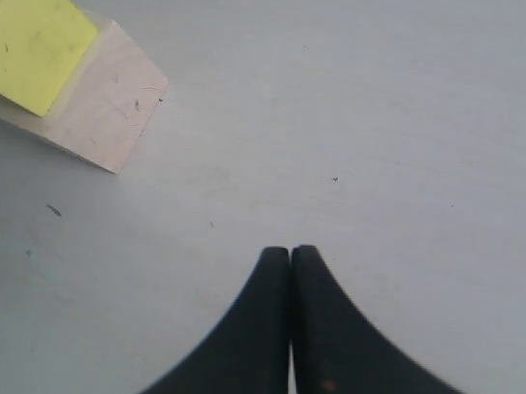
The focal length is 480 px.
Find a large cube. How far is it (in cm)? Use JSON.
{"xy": [107, 115], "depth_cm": 30.4}
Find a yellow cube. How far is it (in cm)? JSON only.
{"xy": [28, 33], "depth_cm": 23.9}
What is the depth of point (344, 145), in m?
0.314
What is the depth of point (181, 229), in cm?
31.6
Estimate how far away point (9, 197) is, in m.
0.348
